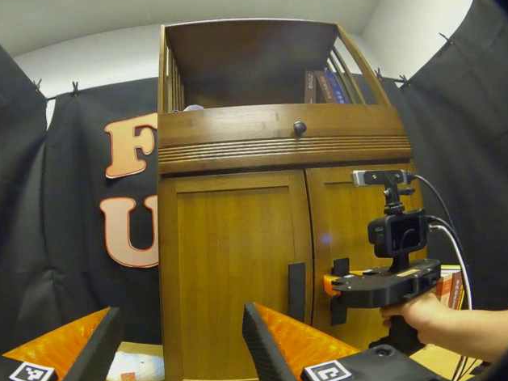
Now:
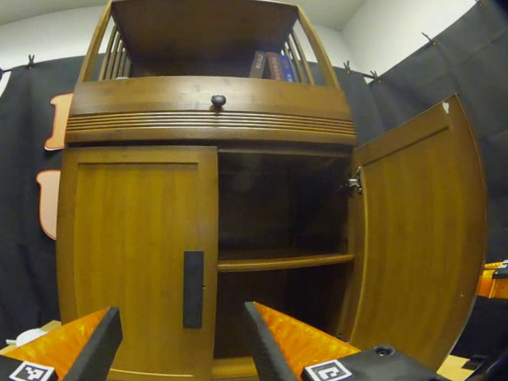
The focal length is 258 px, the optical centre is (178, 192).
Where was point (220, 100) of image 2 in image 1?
[300, 127]
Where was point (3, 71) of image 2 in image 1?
[47, 99]
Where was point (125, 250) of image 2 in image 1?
[230, 271]
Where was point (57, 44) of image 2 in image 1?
[97, 69]
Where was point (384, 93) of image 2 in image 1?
[415, 97]
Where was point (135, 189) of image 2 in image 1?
[235, 214]
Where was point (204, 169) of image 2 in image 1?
[295, 191]
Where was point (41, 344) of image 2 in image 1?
on the gripper
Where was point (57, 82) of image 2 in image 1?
[107, 109]
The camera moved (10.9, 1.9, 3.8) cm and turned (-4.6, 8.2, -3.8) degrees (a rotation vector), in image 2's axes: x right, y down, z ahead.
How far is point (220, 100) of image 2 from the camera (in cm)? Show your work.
Match in image 1: (300, 127)
Lens distortion: too large to triangulate
Depth by eye ≈ 43.1 cm
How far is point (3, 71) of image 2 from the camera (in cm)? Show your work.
Match in image 1: (47, 99)
Lens distortion: too large to triangulate
Depth by eye ≈ 102.7 cm
